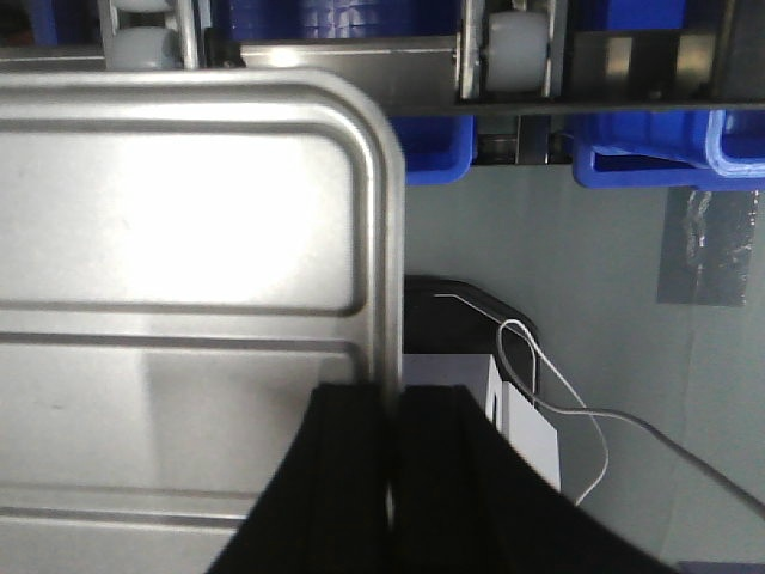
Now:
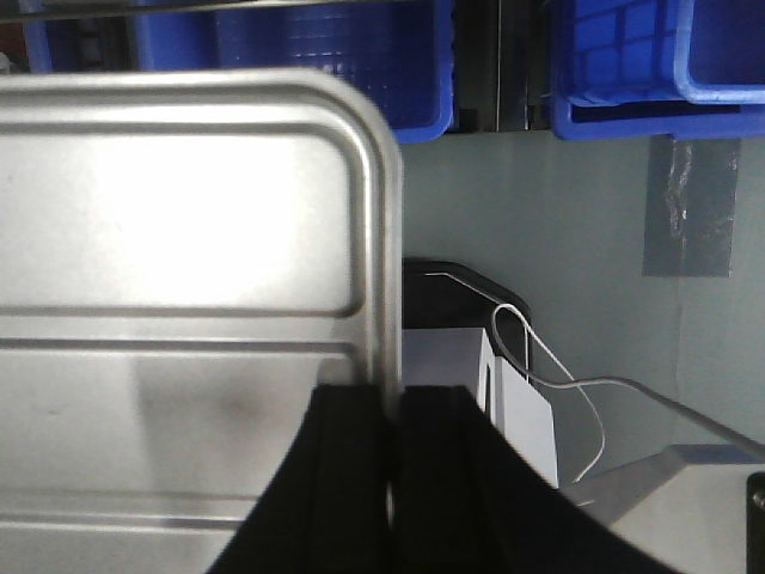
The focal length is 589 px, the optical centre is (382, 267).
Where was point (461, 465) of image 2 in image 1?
on the gripper
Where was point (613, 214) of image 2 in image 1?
[629, 241]
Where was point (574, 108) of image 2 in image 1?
[597, 156]
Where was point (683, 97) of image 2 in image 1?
[712, 168]
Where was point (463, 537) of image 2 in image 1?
on the gripper
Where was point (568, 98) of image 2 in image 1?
[592, 147]
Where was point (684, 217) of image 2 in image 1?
[701, 244]
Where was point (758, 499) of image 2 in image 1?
out of view
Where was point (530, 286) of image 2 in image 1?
[540, 310]
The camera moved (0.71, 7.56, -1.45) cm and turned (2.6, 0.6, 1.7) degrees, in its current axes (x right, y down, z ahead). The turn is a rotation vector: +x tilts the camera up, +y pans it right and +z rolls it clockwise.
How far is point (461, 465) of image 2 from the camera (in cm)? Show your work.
In image 1: it moves with the camera, so can't triangulate
Depth by eye ≈ 9.6 cm
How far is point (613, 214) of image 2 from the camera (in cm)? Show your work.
In image 1: (629, 241)
Lens distortion: small
Corrected for the turn = (629, 241) rotated by (-2.6, -0.6, -1.7) degrees = (621, 261)
Shift in y = 261 − 214 = 47 px
Pixels from centre = 261 − 267 = -6 px
Depth = (focal length × move down − pixels from centre × move ahead) / shift = (589 × 7.56 − (-6) × (-1.45)) / 47 = (4452.84 − 8.7) / 47 = 4444.14 / 47 = 94.6 cm
